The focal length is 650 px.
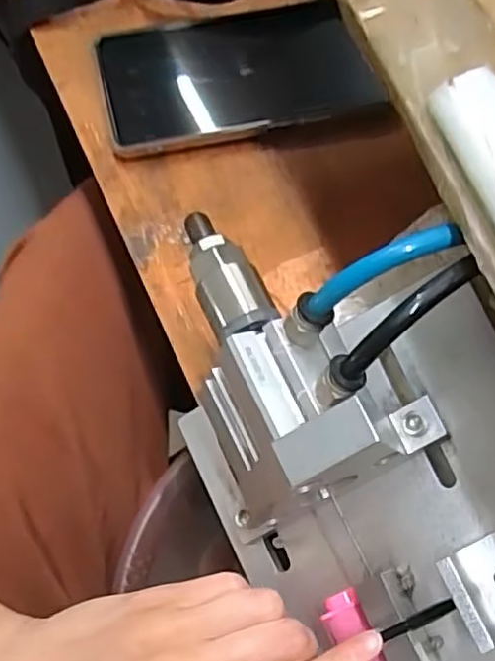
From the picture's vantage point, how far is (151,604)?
0.247 meters

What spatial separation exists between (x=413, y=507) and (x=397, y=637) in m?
0.063

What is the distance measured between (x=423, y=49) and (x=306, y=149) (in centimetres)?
16.7

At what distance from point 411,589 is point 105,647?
0.130 m

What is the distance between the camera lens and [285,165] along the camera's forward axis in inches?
16.52

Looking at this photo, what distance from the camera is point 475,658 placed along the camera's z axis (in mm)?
249

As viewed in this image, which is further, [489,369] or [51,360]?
[51,360]

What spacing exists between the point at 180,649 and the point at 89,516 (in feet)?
0.886

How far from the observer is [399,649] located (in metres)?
0.236

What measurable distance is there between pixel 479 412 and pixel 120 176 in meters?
0.253

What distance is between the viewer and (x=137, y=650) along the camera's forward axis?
230 mm

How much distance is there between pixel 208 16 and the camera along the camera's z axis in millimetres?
466

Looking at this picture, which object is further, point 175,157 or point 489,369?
point 175,157

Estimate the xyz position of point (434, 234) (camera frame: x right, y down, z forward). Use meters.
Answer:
(0.067, -0.033, 0.239)

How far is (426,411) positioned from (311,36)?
0.280 m

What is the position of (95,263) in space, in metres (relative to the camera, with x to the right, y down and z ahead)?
(-0.096, -0.037, 0.496)

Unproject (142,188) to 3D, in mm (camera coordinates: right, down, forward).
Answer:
(-54, -73, 425)

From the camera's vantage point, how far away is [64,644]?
240 millimetres

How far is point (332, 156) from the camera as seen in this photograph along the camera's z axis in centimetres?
42.5

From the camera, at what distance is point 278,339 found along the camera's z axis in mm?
265
